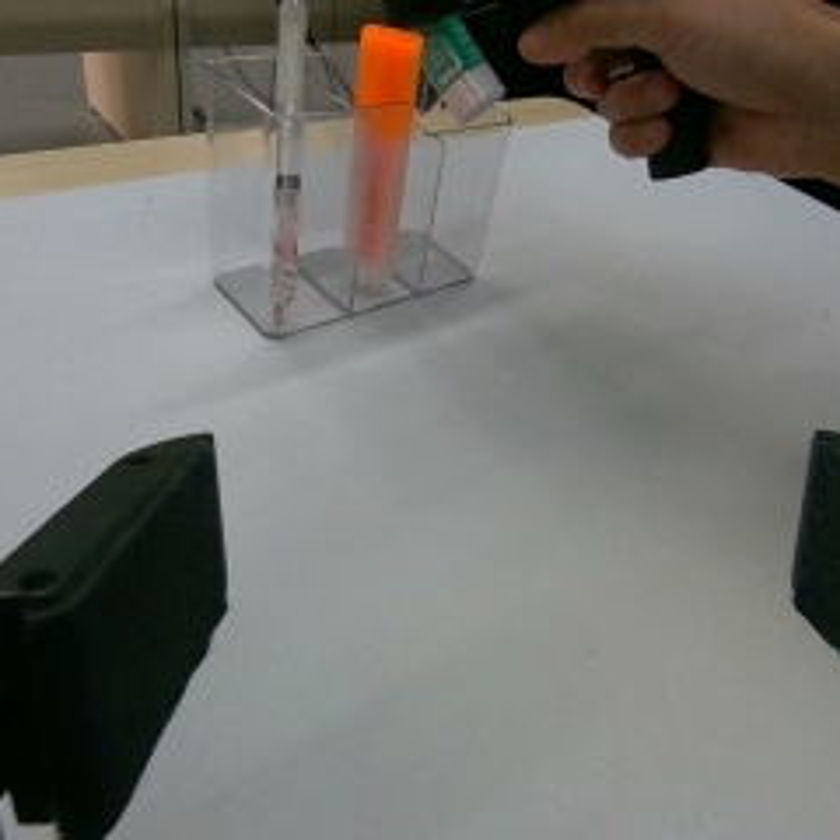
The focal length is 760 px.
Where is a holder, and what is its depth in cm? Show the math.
Position in the image: (372, 267)
Opposite edges: (211, 194), (495, 194)
Apparent size = 495 - 211 = 284 px
Real size ≈ 13.2 cm
Depth = focal length * real size / apparent size = 760 * 13.2 / 284 = 35.3 cm
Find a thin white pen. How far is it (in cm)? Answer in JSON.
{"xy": [299, 68], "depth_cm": 31.6}
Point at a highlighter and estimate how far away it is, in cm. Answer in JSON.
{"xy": [393, 47], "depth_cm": 29.4}
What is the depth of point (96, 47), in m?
1.508
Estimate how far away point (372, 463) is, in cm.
29.1
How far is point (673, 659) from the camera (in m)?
0.248
